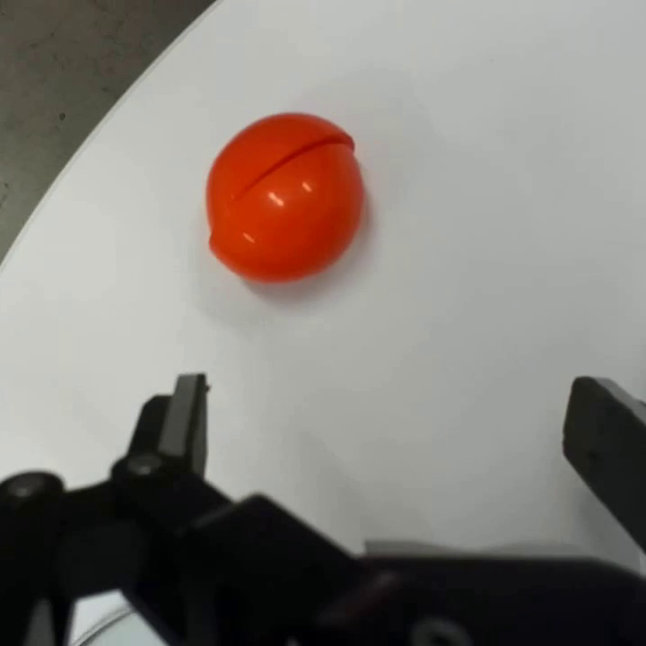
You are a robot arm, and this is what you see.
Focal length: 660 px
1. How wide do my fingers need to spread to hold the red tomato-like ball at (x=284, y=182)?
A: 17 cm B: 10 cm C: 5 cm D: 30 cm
C: 5 cm
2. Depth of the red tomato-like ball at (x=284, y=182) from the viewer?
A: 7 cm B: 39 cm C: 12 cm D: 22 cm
D: 22 cm
